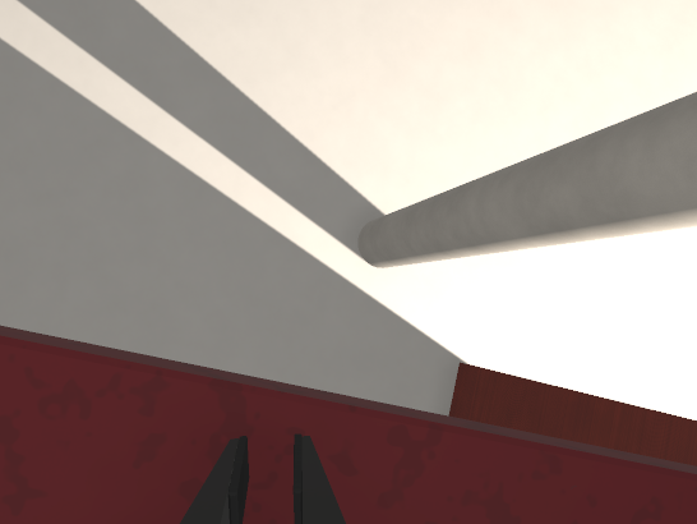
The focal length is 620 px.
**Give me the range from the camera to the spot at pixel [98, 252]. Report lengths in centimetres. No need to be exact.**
100 centimetres

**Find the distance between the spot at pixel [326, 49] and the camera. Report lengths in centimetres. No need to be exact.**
112 centimetres

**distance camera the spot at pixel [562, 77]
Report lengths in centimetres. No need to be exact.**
124 centimetres

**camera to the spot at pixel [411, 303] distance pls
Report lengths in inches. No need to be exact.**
45 inches

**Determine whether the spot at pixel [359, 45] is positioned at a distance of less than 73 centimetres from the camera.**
Nope

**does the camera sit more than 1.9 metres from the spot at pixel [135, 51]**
Nope

